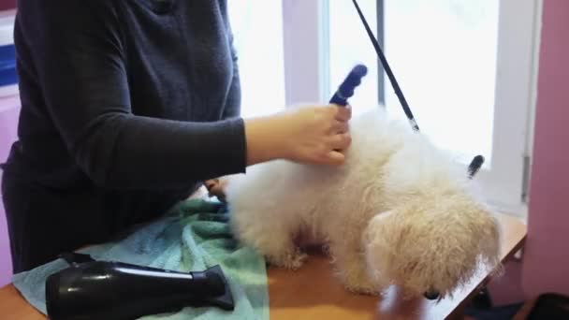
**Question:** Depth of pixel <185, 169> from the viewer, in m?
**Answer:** 1.53 meters.

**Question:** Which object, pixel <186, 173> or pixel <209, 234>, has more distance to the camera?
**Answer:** Pixel <209, 234>.

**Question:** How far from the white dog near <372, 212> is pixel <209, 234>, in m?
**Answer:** 0.34 meters.

